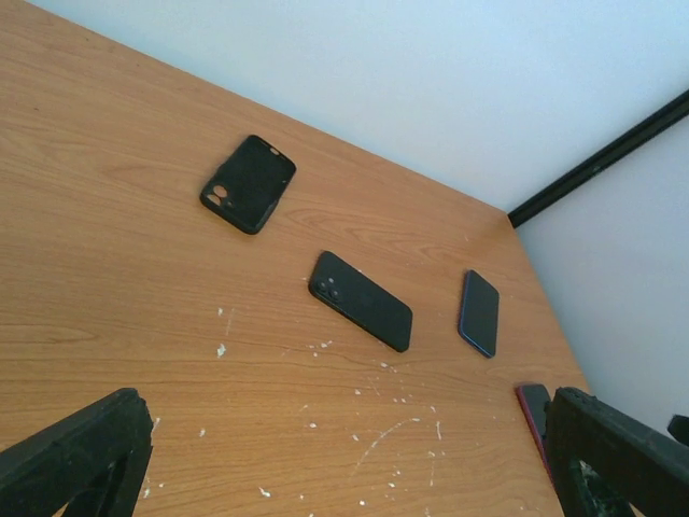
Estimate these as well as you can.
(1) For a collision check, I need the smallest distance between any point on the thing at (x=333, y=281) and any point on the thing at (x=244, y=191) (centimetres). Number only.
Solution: 7
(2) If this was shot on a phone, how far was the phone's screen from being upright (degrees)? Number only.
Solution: 40
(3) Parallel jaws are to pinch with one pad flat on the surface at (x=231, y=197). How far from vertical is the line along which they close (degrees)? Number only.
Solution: 1
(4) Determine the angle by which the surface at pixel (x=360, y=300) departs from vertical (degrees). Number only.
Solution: 90
